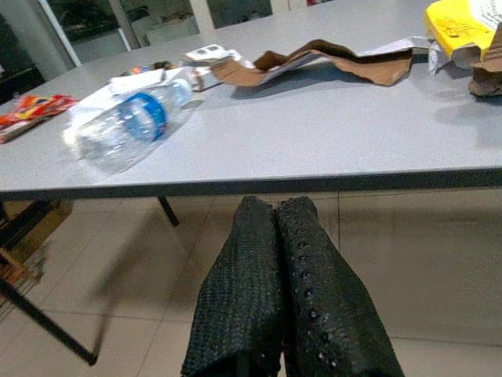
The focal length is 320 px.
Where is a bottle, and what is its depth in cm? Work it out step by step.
Pixel: (118, 139)
Endpoints: (122, 101), (152, 149)
Size in pixels = √((152 − 122)² + (149 − 101)²) = 57 px
Physical size ≈ 5.8 cm
Distance from the camera = focal length × physical size ÷ size in pixels = 320 × 5.8 ÷ 57 = 32.6 cm
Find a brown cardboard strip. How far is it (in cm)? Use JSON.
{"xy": [384, 68], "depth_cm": 33.2}
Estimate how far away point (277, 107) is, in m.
0.34
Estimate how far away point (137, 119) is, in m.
0.33
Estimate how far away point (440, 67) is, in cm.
31.1
